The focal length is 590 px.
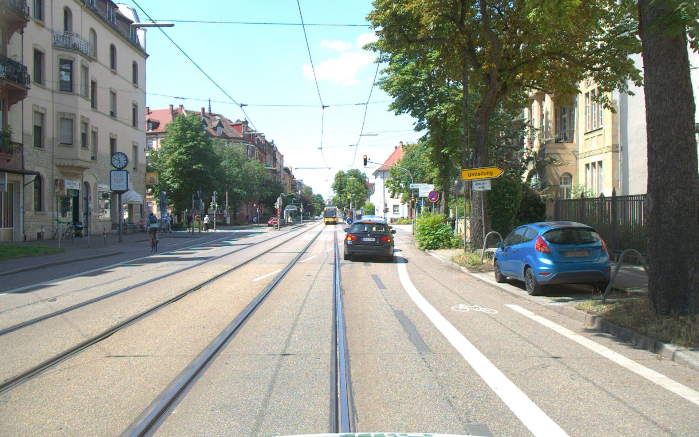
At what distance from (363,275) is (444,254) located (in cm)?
1058

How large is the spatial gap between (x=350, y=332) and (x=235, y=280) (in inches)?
276

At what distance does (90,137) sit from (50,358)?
3553cm

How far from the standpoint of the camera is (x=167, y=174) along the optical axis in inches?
2822

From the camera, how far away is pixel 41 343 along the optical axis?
23.3 feet

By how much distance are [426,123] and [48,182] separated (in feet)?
74.7

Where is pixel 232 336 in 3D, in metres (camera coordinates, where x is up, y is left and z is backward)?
(-1.51, 1.60, -7.66)

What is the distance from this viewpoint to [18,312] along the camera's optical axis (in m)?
9.62

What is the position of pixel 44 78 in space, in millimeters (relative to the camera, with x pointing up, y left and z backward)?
(7641, 18249, -34497)

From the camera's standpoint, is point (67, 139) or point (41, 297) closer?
point (41, 297)

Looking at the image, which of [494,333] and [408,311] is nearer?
[494,333]

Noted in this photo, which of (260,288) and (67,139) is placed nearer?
(260,288)

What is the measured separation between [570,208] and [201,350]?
19.1m

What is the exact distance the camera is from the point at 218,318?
877cm

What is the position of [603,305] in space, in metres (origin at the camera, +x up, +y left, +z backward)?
(-1.39, -4.03, -9.52)

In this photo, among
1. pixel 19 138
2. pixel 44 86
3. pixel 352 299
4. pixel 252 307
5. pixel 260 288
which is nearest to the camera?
pixel 252 307

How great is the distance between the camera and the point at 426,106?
28.7 meters

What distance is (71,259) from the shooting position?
22.3m

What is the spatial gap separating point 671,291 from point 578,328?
1.35 m

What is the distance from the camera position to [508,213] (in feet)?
102

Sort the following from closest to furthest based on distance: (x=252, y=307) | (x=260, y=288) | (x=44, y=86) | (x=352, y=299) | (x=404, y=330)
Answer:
(x=404, y=330)
(x=252, y=307)
(x=352, y=299)
(x=260, y=288)
(x=44, y=86)

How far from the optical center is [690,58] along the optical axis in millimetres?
8207

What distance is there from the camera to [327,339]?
731 cm
